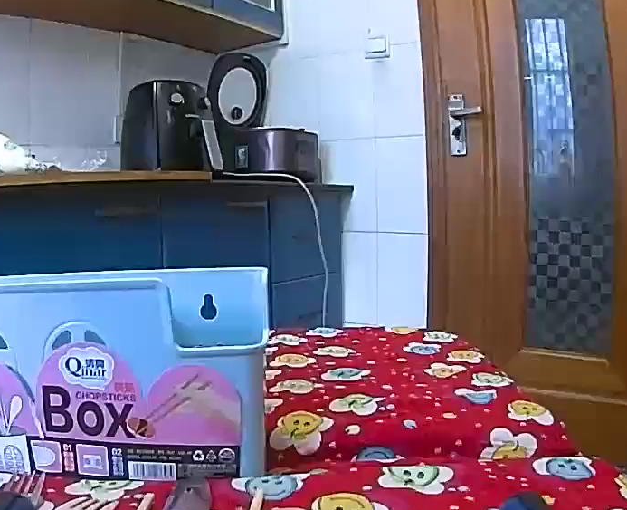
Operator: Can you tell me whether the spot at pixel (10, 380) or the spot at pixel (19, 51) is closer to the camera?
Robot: The spot at pixel (10, 380).
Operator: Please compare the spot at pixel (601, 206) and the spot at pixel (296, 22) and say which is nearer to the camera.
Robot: The spot at pixel (601, 206).
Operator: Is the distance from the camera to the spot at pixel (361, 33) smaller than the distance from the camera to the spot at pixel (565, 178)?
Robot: No.
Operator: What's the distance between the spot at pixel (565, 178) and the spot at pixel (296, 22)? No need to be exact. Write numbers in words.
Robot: One hundred two centimetres.
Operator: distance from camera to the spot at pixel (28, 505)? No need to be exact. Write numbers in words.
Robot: Nine centimetres.
